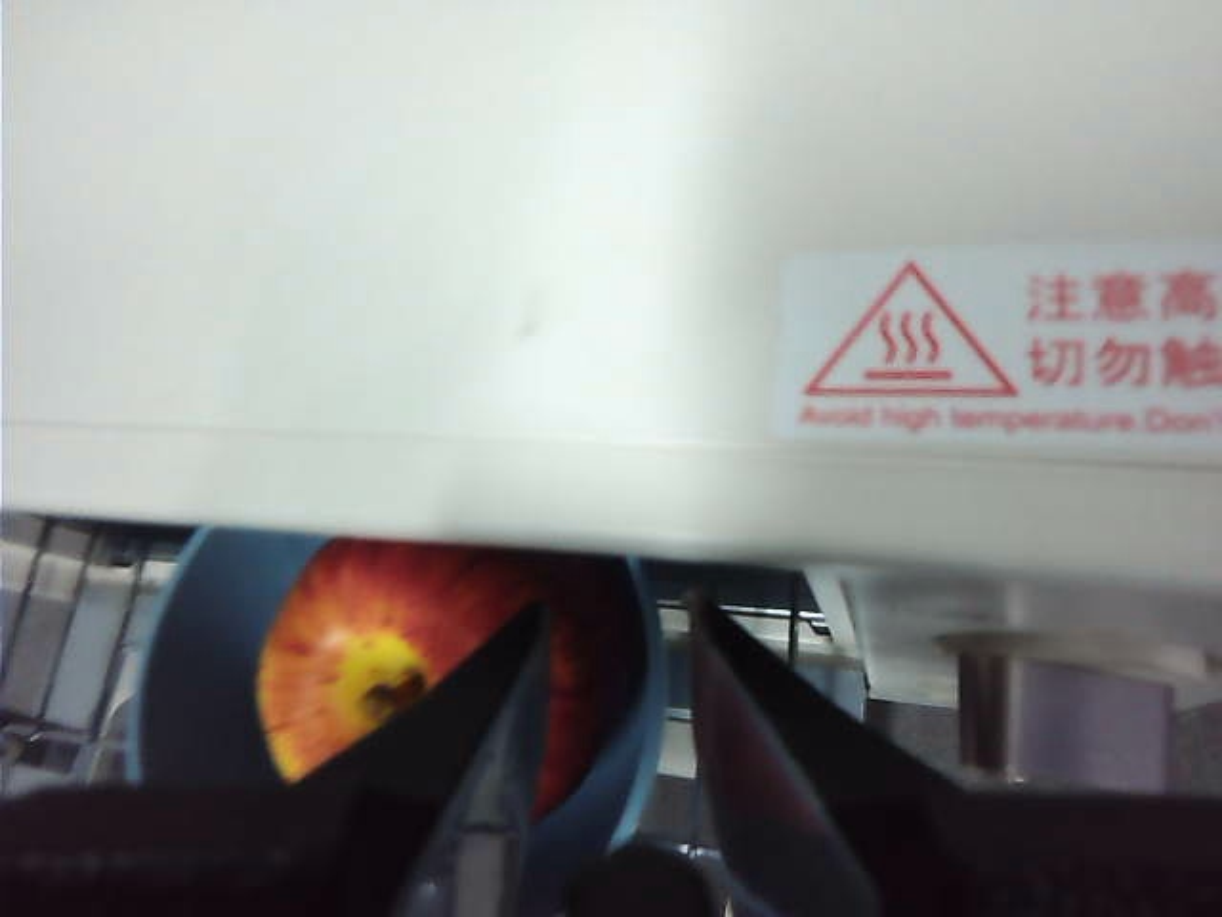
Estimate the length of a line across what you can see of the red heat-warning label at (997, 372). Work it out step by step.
Actual span ~ 2.0 cm
Opposite edges: (997, 247), (997, 446)
Span in the image = 446 - 247 = 199 px
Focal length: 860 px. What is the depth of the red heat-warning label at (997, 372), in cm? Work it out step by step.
Depth = focal length * actual span / span in the image = 860 * 2.0 / 199 = 8.6 cm
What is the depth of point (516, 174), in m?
0.102
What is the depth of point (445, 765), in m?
0.083
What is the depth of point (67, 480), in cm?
11.0
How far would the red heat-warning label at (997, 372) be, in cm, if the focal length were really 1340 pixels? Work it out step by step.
Depth = focal length * actual span / span in the image = 1340 * 2.0 / 199 = 13.5 cm
